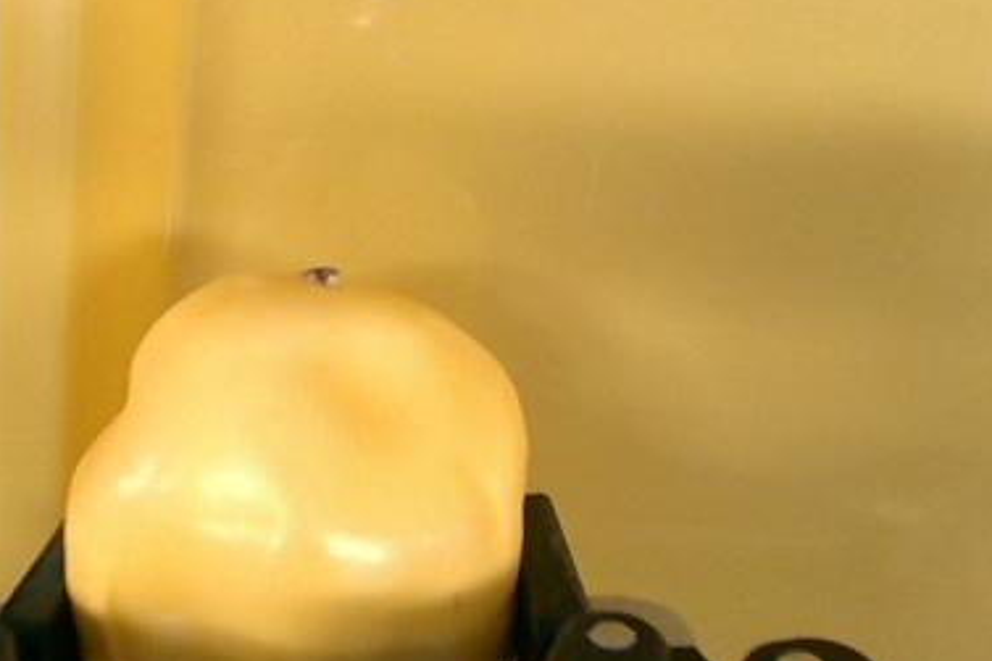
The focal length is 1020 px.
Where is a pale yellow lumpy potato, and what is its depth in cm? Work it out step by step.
Location: (298, 522)
Edge pixels: (64, 549), (522, 549)
Apparent span = 522 − 64 = 458 px
Actual span ≈ 5.8 cm
Depth = focal length × actual span ÷ apparent span = 1020 × 5.8 ÷ 458 = 12.9 cm
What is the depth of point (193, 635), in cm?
12.1
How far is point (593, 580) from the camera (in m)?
0.199
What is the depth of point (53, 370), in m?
0.164
